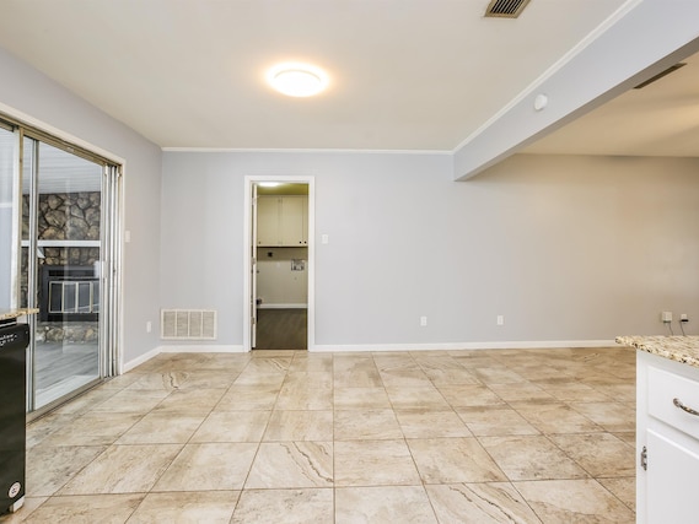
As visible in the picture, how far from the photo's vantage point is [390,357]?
4005 millimetres

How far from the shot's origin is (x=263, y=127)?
11.4 ft

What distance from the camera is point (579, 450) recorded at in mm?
2081

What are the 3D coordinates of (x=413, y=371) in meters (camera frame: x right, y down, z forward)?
(0.66, 1.13, 3.53)

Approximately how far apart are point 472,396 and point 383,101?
2603 millimetres

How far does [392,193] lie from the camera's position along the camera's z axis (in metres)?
4.28

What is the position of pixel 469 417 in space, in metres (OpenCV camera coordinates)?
(0.88, 1.15, 2.51)

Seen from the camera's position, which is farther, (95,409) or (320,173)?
(320,173)

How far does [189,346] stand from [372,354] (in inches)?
88.5

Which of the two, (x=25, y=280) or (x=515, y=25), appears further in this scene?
(x=25, y=280)

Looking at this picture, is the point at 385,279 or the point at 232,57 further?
the point at 385,279

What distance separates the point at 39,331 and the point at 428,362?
3.53m

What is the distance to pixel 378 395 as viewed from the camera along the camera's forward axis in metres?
2.91

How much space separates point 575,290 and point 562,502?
3426mm

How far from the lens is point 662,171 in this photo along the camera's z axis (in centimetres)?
448

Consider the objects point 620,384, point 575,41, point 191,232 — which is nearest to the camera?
point 575,41

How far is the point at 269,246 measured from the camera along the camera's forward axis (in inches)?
297

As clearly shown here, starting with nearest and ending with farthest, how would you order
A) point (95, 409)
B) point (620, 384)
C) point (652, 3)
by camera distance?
point (652, 3), point (95, 409), point (620, 384)

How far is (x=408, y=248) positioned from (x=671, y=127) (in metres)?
2.91

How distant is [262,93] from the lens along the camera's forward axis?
274cm

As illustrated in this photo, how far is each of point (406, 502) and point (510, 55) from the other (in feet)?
8.77

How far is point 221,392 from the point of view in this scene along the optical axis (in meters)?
2.98

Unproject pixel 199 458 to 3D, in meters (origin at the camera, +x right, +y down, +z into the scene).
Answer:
(-0.88, 1.15, 2.00)
